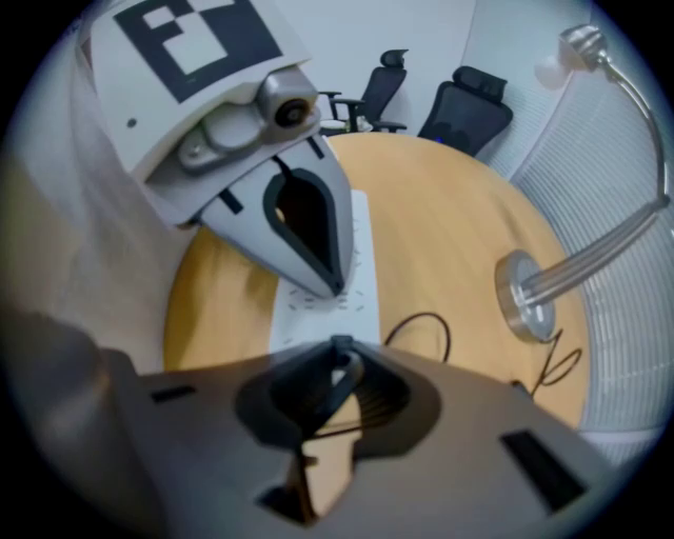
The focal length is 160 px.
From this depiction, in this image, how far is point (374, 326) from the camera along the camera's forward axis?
0.123 meters

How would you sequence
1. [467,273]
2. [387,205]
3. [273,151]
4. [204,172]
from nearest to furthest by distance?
1. [204,172]
2. [273,151]
3. [467,273]
4. [387,205]

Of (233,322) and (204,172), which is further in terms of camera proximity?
(233,322)

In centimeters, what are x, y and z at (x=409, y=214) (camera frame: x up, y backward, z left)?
(7.9, -22.9, -10.6)

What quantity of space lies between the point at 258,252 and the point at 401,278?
15.1 centimetres

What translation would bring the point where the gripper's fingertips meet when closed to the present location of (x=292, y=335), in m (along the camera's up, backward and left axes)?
(-0.004, -0.012, 0.032)

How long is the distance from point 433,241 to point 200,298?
1.038ft

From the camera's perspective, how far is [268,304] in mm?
157

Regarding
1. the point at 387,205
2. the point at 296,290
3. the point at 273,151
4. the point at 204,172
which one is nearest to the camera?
the point at 204,172

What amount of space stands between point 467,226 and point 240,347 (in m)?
0.366

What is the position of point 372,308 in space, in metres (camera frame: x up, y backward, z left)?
(-0.037, -0.130, -0.027)

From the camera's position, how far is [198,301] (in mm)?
152

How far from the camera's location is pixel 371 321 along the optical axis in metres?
0.125

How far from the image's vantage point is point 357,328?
0.400ft

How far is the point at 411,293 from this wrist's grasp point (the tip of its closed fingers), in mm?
109

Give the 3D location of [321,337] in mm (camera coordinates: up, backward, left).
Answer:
(-57, -117, 15)

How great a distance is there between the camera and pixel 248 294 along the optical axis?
16.1cm

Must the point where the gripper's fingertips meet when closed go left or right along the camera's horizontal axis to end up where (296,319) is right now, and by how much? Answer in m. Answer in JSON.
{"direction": "left", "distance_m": 0.030}

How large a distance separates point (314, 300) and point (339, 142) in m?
0.395

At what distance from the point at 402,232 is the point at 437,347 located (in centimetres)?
15.2

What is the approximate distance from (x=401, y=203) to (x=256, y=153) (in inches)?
8.70

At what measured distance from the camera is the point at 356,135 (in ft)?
1.216

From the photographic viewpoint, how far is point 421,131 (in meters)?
0.828

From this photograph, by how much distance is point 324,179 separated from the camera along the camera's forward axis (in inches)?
4.37

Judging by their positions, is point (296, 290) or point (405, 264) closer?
point (296, 290)

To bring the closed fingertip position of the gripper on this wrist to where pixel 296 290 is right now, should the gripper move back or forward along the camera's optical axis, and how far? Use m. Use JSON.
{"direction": "forward", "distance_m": 0.030}

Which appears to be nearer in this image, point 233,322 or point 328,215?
point 328,215
